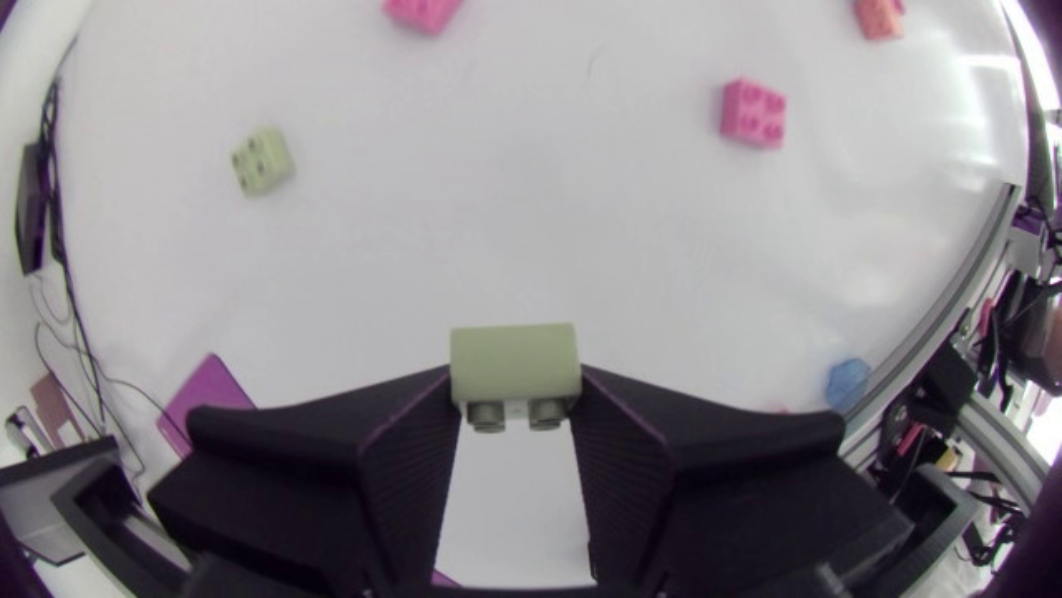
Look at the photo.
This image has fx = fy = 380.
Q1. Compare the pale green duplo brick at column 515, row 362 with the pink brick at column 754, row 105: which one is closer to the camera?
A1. the pale green duplo brick

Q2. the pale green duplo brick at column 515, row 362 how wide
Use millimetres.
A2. approx. 18 millimetres

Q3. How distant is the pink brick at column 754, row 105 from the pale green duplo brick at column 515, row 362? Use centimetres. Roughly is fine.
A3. approx. 17 centimetres

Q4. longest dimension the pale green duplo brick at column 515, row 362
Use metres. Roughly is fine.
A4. approx. 0.03 metres

